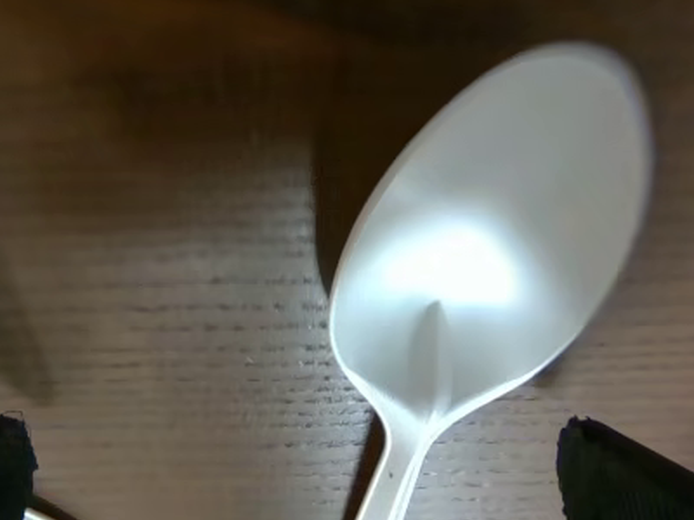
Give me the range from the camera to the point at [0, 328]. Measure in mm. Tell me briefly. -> Close to 87 mm.
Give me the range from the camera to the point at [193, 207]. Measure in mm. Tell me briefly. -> Close to 79 mm.
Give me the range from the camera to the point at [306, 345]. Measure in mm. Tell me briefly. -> Close to 95 mm.
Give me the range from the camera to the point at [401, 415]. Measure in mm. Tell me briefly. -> Close to 98 mm.
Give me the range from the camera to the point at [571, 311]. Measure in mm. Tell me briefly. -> Close to 88 mm.
